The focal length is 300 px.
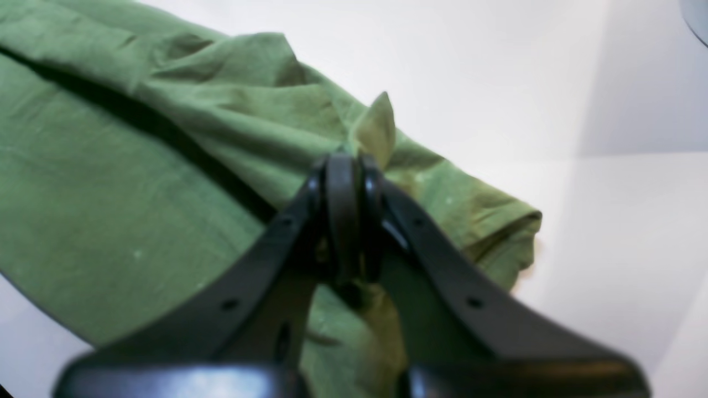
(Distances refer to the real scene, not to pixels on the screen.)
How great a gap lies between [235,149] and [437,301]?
14.2cm

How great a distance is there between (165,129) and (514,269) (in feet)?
0.748

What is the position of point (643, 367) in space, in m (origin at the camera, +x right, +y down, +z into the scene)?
(0.178, 0.104, 0.183)

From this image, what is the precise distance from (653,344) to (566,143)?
0.462 ft

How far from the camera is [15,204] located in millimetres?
183

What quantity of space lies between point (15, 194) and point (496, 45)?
1.154 ft

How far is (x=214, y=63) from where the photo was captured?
18.2 cm

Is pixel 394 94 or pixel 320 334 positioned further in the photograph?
pixel 394 94

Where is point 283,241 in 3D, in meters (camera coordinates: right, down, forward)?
(-0.018, 0.011, 0.077)

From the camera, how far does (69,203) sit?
0.186 metres

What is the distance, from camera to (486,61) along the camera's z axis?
0.780 ft

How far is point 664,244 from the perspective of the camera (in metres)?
0.207

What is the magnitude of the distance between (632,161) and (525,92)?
3.66 inches

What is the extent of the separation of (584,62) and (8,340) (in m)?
0.434

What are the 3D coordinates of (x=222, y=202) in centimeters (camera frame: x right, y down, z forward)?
(-8.0, 0.2, 18.2)

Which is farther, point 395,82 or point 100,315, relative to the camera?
point 395,82

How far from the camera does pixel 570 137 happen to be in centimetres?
22.4

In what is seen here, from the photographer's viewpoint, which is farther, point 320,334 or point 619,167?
point 619,167

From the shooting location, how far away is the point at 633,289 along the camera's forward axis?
0.196 meters

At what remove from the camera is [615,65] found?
24.8 centimetres

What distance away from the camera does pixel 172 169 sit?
185 mm
